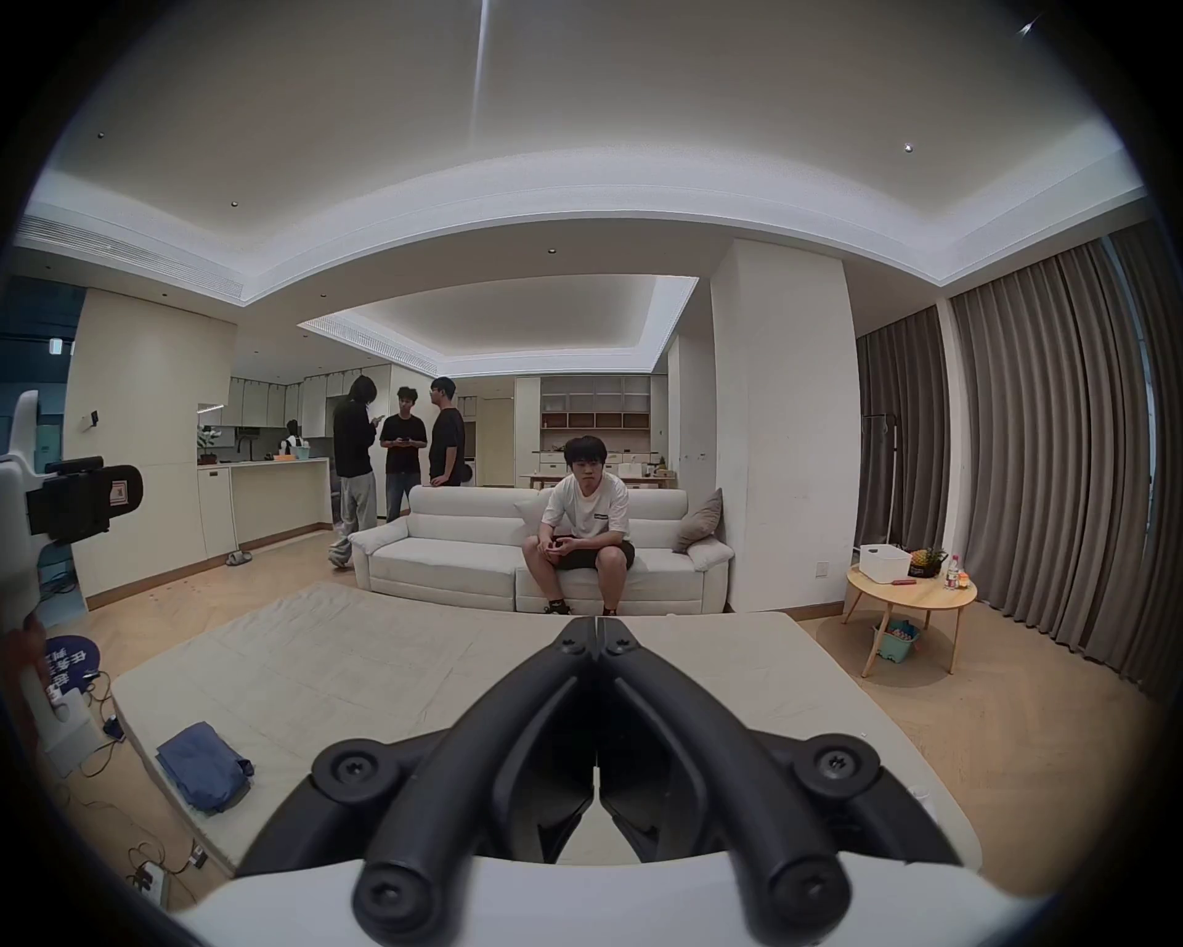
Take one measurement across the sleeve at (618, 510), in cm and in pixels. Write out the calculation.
Real size ≈ 28.0 cm
Opposite edges: (618, 480), (618, 531)
Size in the image = 531 - 480 = 51 px
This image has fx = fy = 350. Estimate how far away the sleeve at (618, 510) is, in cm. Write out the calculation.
Depth = focal length × real size / size in the image = 350 × 28.0 / 51 = 192.2 cm
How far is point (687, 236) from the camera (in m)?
1.778
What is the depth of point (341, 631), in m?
0.901
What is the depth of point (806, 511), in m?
1.818
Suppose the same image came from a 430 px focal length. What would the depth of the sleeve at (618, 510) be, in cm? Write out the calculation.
Depth = focal length × real size / size in the image = 430 × 28.0 / 51 = 236.1 cm
